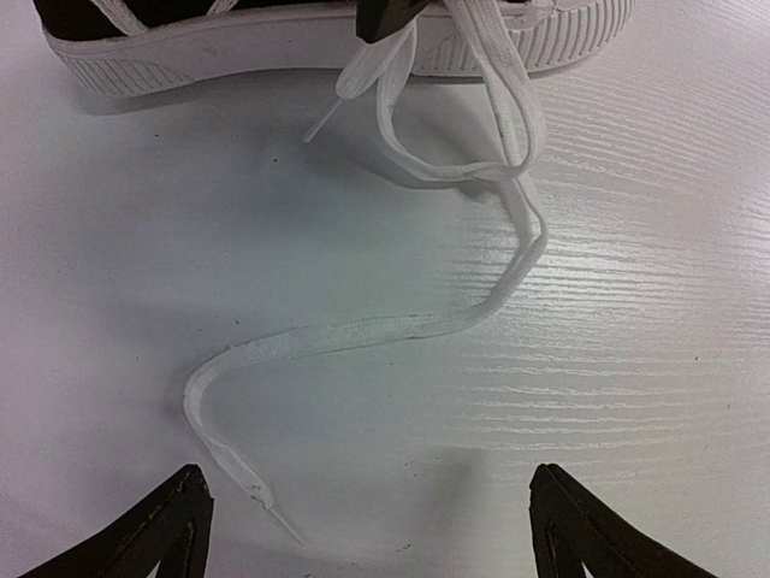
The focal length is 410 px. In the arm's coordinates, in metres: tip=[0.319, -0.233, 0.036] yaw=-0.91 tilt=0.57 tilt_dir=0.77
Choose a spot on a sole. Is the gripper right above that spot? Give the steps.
Sole: at (175, 54)
Spot straight below the gripper: (380, 455)
Gap right in the picture ≈ -0.071 m
Gap up in the picture ≈ 0.135 m
Picture right, in the arm's axes = (cos(yaw), sin(yaw)) = (cos(-0.91), sin(-0.91)) = (0.614, -0.790)
Picture up, in the arm's axes = (-sin(yaw), cos(yaw)) = (0.790, 0.614)
Move = gap right * picture right + gap up * picture up = -0.071 * (0.614, -0.790) + 0.135 * (0.790, 0.614) = (0.063, 0.139) m
New position = tip + move = (0.319, -0.233) + (0.063, 0.139) = (0.382, -0.094) m
Length of the move = sqrt(0.063^2 + 0.139^2) = 0.153 m
Lined up (within 0.02 m)? 0.153 >= 0.02, so no
